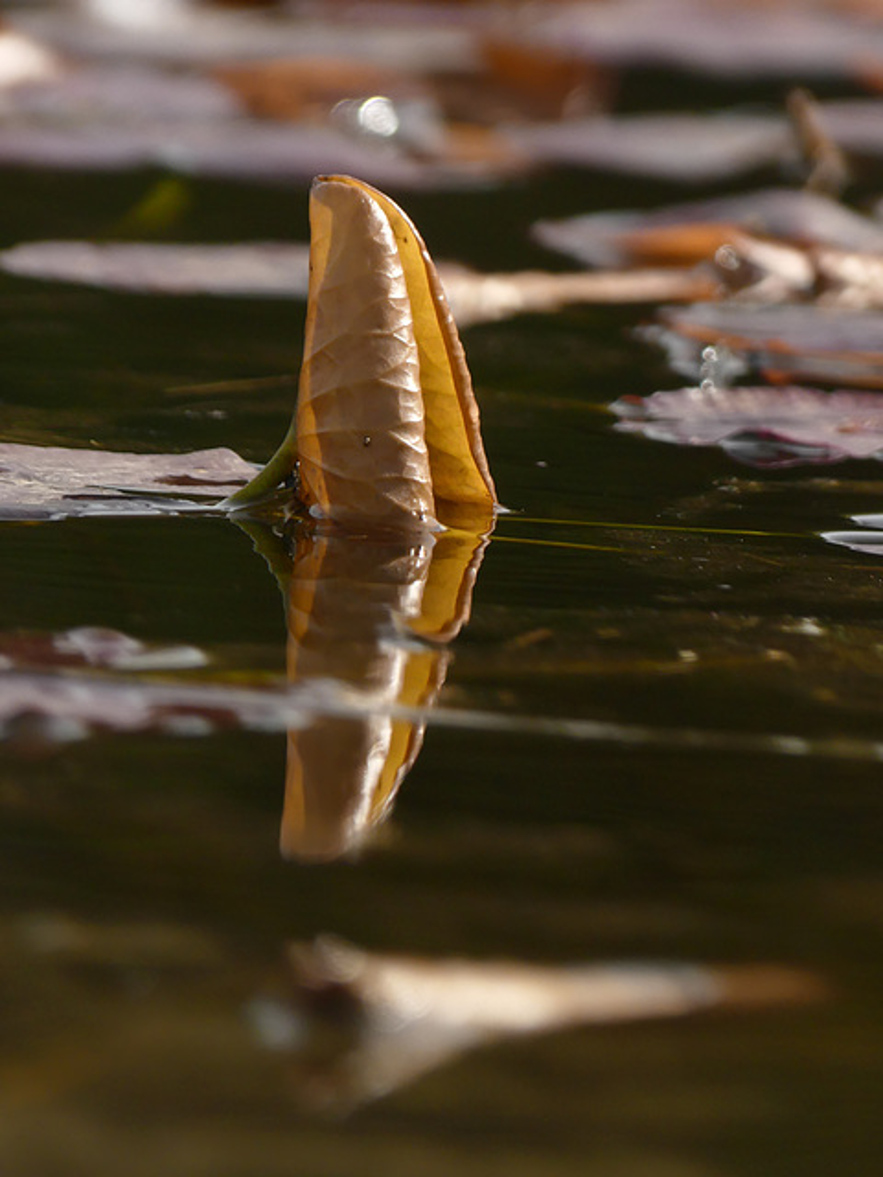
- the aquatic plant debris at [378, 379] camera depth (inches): 29
